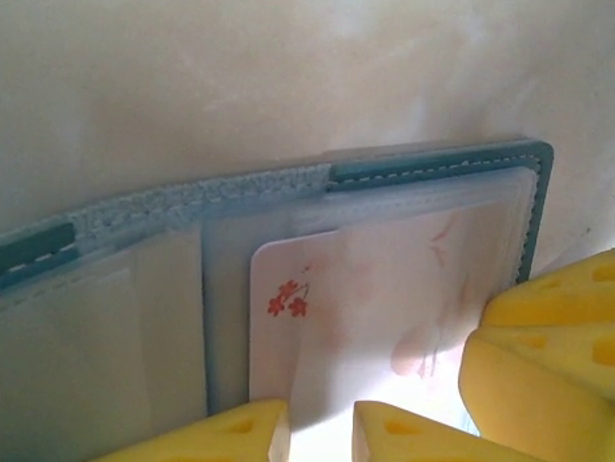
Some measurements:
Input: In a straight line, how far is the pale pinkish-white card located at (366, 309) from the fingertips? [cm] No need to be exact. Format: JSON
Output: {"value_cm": 2}
